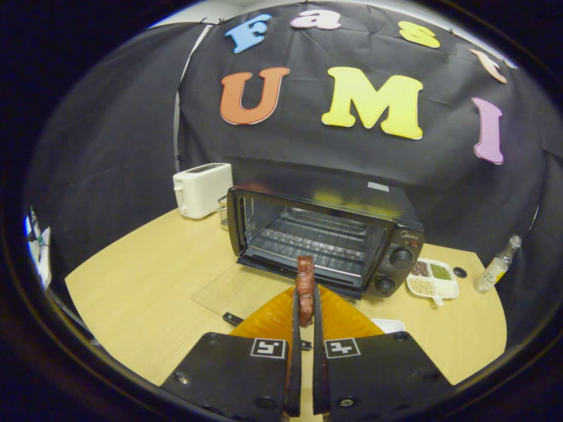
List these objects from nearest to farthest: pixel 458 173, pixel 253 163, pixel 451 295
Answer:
pixel 451 295
pixel 458 173
pixel 253 163

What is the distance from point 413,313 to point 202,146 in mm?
1012

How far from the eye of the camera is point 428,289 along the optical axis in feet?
0.924

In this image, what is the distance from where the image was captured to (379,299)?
29.7 cm

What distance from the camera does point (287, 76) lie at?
535 millimetres

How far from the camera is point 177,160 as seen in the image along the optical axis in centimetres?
85.5

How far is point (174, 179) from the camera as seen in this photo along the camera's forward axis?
1.793 feet

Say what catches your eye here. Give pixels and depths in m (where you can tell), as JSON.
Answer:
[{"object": "small wire basket", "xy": [223, 211]}, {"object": "clear plastic bottle", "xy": [495, 267]}, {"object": "light wood-grain table", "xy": [144, 293]}, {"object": "toaster oven", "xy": [331, 235], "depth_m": 0.453}, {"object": "small white dish", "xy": [389, 324], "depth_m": 0.209}, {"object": "dark utensil handle", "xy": [234, 319], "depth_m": 0.246}]

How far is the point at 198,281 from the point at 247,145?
58.3 centimetres

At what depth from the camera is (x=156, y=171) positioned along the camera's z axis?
28.60 inches

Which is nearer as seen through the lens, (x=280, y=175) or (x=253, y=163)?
(x=280, y=175)

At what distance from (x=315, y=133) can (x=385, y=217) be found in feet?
1.551

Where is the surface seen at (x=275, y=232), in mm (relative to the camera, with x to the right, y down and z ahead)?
(-16, 61, 454)

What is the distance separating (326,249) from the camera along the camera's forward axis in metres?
0.403

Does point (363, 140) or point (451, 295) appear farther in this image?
point (363, 140)

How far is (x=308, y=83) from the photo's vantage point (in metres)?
0.524

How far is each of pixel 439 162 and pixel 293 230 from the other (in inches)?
21.80

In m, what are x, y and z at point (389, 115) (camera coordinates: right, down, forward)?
(0.341, -0.368, 0.468)
